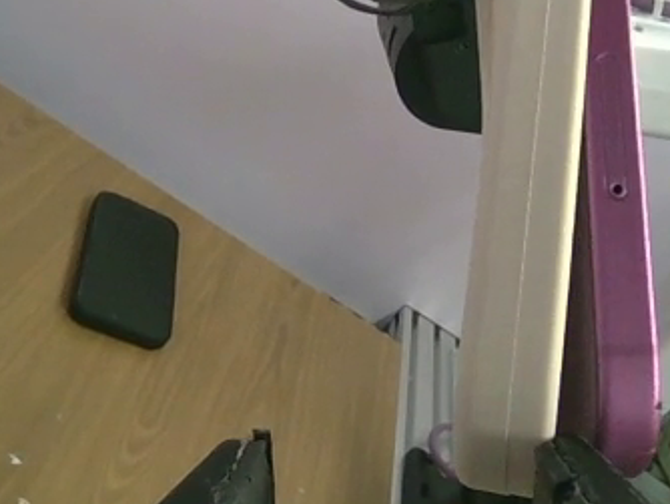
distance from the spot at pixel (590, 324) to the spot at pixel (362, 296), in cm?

75 cm

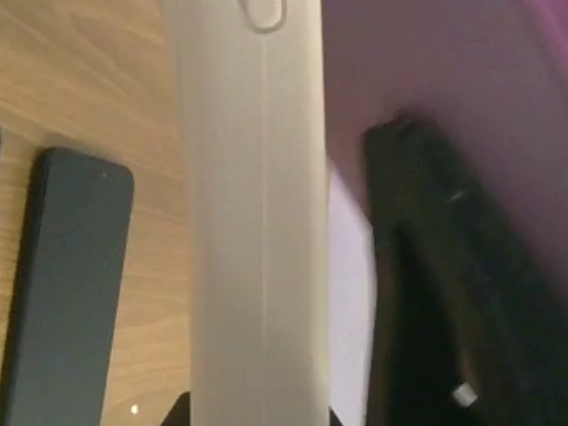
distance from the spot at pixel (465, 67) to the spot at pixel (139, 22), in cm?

31 cm

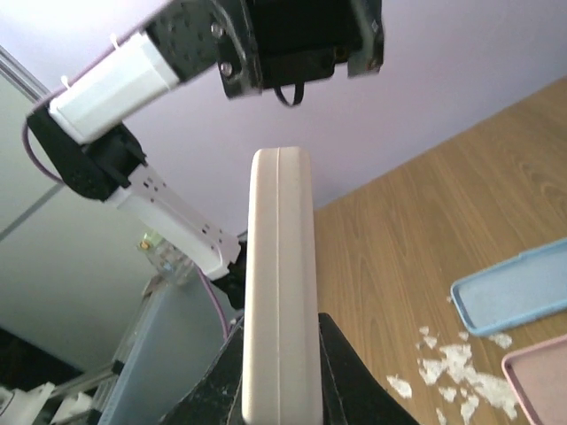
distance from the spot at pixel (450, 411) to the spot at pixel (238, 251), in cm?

34 cm

